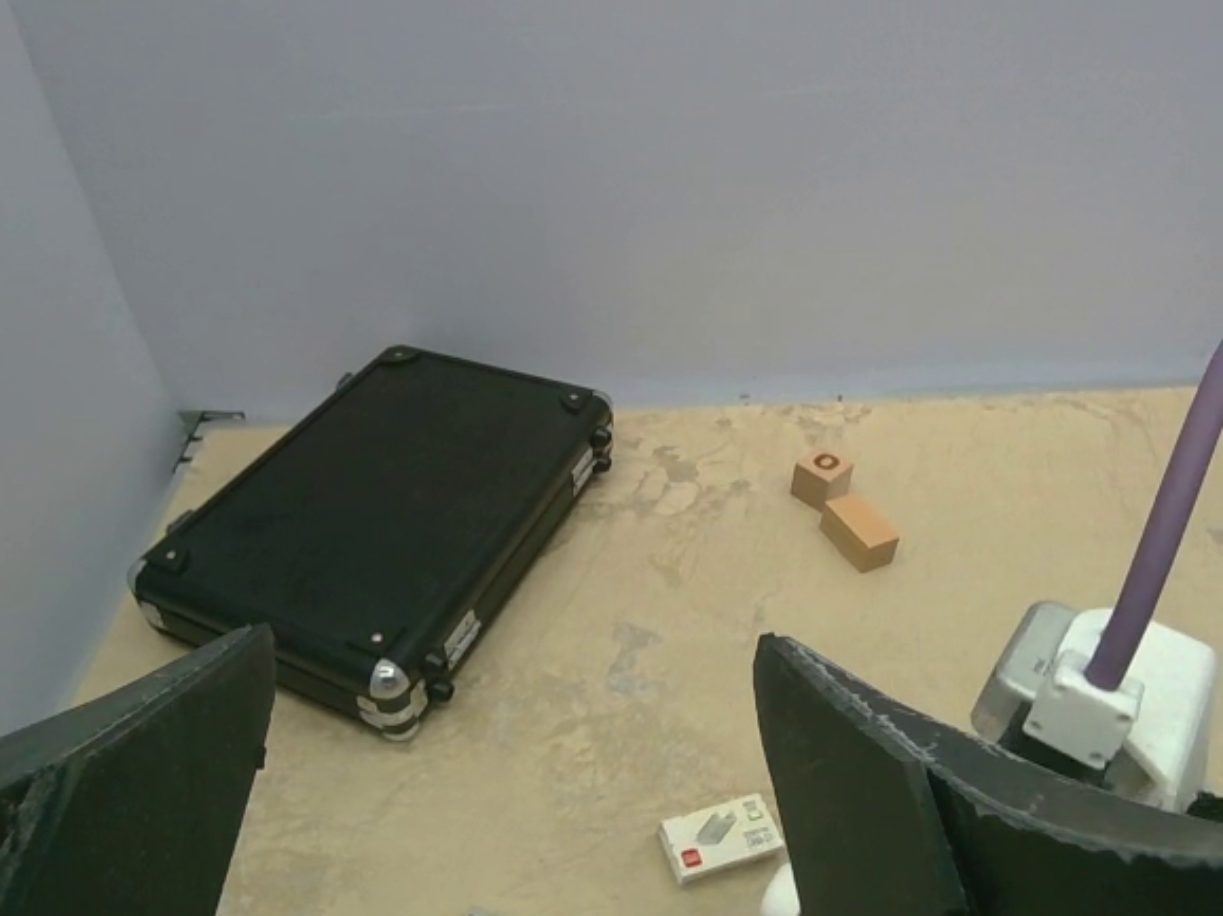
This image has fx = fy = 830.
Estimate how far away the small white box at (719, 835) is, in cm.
39.5
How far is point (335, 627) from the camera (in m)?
0.459
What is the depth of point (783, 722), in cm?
13.1
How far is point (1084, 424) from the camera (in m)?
0.661
